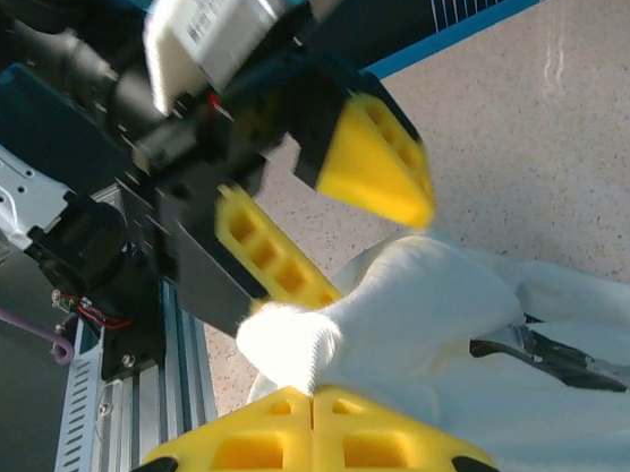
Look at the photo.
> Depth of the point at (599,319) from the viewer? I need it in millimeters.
333 mm, roughly.
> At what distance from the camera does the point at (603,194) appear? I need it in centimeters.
Maybe 41.1 cm.
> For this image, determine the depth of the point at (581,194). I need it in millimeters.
It's about 419 mm away.
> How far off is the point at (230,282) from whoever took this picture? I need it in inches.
Roughly 5.3 in from the viewpoint.
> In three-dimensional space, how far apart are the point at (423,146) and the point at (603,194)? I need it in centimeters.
Looks like 29.9 cm.
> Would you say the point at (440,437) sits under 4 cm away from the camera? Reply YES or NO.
NO
